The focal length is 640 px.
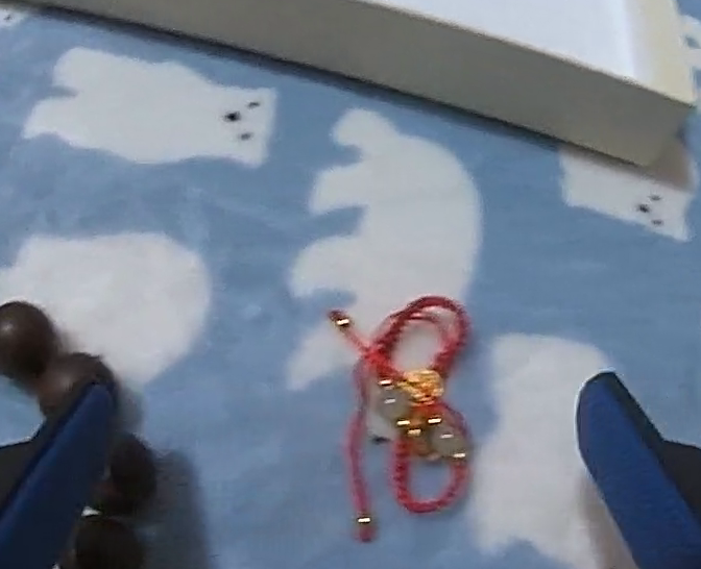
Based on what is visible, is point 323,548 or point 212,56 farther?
point 212,56

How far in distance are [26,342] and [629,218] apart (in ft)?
0.585

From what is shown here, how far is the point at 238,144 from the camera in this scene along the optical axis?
0.182 meters

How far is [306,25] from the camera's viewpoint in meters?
0.180

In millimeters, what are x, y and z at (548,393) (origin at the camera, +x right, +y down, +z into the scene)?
(52, 30, 163)

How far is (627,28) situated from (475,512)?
0.203 m

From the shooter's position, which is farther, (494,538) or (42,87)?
(42,87)

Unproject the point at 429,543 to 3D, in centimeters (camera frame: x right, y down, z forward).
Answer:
(1.8, 6.1, 14.1)

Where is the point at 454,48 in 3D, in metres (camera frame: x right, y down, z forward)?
(0.031, -0.068, 0.176)

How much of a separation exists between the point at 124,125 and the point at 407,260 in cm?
9.2

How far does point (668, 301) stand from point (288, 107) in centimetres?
13.3

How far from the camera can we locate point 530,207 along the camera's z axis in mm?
189

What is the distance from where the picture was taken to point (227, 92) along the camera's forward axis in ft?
0.625

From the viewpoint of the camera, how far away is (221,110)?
7.35 inches

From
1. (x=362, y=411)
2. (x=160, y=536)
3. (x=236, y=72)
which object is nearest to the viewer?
(x=160, y=536)

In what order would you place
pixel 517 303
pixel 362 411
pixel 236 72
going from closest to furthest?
pixel 362 411 < pixel 517 303 < pixel 236 72

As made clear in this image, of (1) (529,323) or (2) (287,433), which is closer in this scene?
(2) (287,433)

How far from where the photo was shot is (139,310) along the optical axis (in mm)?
155

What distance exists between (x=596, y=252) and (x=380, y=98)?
8.4 cm

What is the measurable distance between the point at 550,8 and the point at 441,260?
13.3 cm

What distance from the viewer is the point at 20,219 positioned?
0.159 m

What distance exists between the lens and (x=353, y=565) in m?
0.136

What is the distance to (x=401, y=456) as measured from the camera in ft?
0.484
